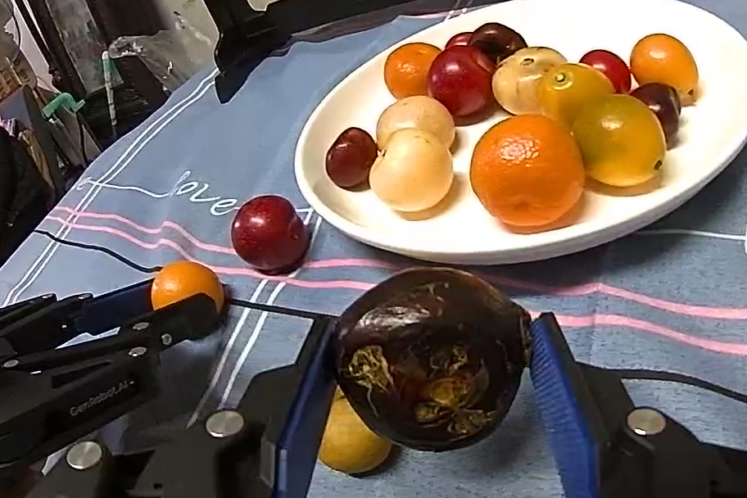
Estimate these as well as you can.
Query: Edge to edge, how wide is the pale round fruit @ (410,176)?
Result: 3.5 centimetres
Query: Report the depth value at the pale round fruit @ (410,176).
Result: 22.3 centimetres
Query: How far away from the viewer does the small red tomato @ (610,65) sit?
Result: 24.8 centimetres
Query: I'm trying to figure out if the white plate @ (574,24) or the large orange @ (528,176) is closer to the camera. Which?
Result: the large orange
